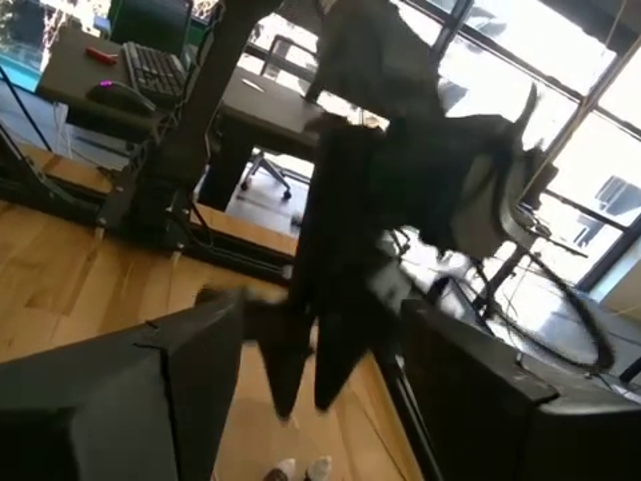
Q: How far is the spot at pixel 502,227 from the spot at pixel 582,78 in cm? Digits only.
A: 419.5
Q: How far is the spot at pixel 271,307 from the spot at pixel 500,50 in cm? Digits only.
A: 379.6
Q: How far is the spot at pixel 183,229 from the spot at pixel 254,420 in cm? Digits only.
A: 29.9
